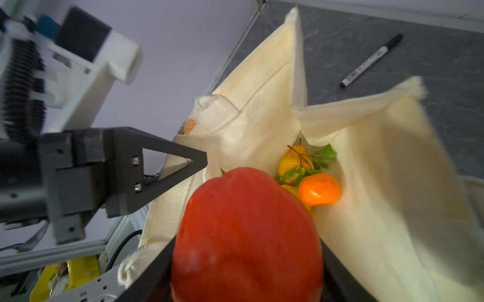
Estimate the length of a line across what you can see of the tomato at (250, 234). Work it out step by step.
Actual size ≈ 5.8 cm
Endpoints: (177, 234), (317, 234)
Size in the image = 317 - 177 = 140 px
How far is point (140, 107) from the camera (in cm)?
50.0
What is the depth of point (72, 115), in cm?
12.4
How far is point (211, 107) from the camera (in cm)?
15.3
